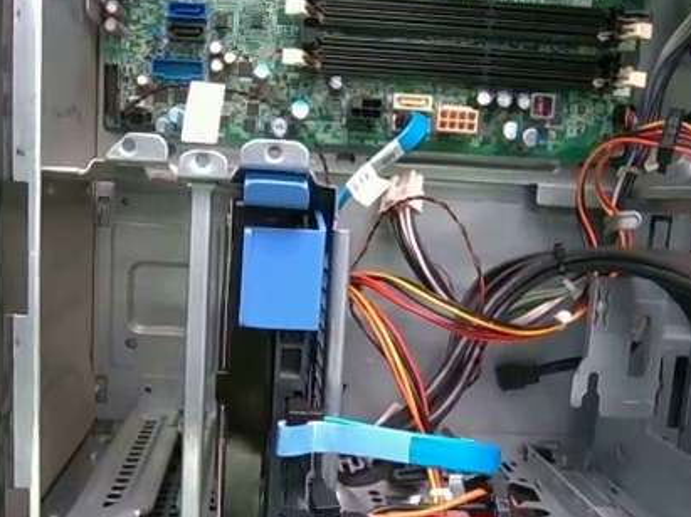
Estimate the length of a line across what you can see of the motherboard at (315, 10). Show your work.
Actual size: about 23.5 cm
Edges: (101, 5), (640, 20)
Apparent size = sqrt((640 - 101)^2 + (20 - 5)^2) = 539 px
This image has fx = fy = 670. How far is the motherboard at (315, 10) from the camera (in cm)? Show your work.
Depth = focal length * actual size / apparent size = 670 * 23.5 / 539 = 29.2 cm
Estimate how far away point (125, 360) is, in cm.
33.0
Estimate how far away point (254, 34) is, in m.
0.298
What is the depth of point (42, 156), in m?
0.160
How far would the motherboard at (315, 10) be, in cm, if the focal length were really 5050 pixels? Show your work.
Depth = focal length * actual size / apparent size = 5050 * 23.5 / 539 = 220.2 cm
